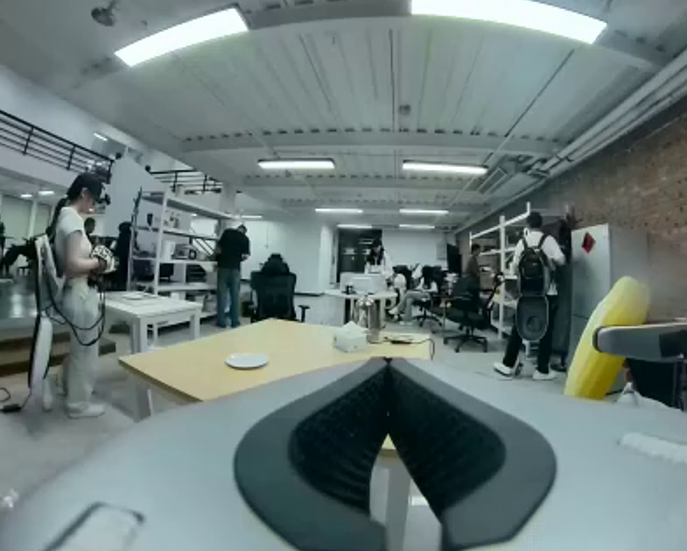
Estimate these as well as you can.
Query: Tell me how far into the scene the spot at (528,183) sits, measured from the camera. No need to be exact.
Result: Around 3.7 m.
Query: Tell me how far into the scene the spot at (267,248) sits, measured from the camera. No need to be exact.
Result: Around 5.8 m.
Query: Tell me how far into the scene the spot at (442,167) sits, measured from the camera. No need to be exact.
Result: Around 3.2 m.
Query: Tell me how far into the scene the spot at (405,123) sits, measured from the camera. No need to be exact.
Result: Around 2.8 m.
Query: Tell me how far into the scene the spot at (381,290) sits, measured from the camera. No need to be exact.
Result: Around 3.7 m.
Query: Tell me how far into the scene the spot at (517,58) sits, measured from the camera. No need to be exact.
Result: Around 1.4 m.
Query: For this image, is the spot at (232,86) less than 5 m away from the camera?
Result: Yep.
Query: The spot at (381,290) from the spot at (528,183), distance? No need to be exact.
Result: Around 3.2 m.
